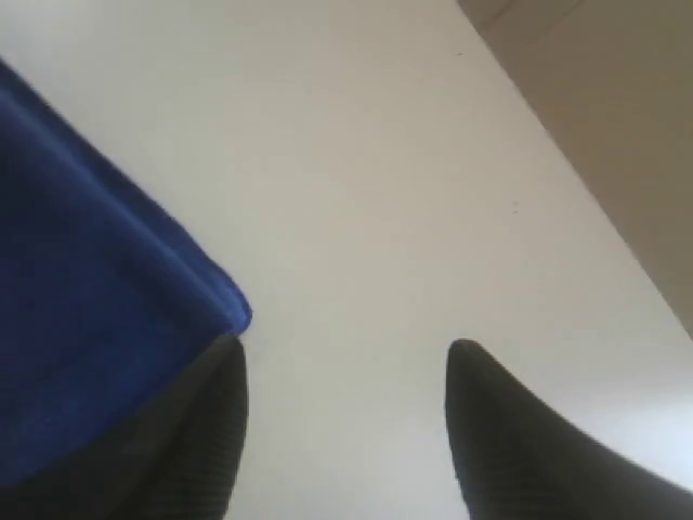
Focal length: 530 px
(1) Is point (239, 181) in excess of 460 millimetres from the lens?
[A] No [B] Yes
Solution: A
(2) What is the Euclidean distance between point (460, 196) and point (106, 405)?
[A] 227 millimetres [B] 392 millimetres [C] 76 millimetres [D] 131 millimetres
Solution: A
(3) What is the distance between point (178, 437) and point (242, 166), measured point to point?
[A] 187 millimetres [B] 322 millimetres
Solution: A
